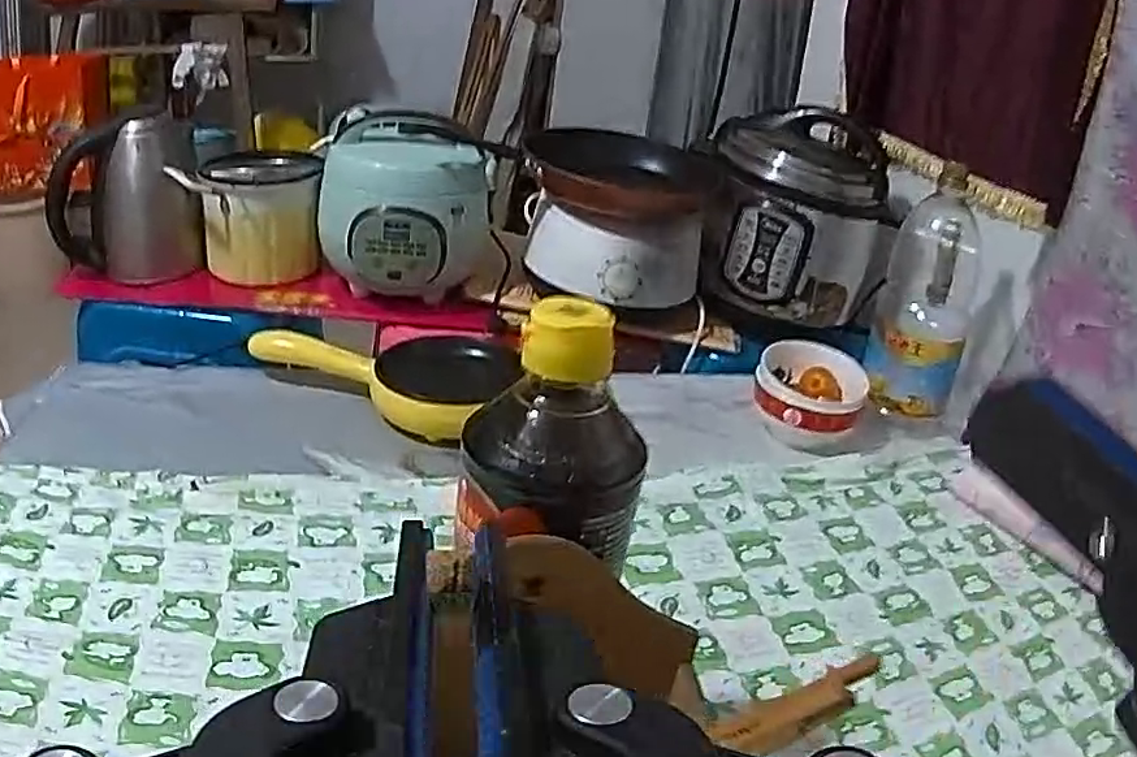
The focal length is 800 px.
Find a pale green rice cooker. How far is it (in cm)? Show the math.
Location: (402, 215)
Edges: (401, 300), (422, 111)
Size in the image = √((422 - 401)² + (300 - 111)²) = 190 px
Real size ≈ 23.5 cm
Depth = focal length · real size / size in the image = 800 · 23.5 / 190 = 98.9 cm
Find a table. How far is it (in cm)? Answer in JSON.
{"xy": [57, 631], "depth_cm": 45.1}
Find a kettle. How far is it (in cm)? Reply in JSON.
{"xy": [132, 202], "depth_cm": 96.3}
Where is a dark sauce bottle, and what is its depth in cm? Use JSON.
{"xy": [554, 462], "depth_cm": 29.3}
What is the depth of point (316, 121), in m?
2.266
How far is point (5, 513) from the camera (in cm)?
55.9
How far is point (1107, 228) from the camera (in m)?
0.572
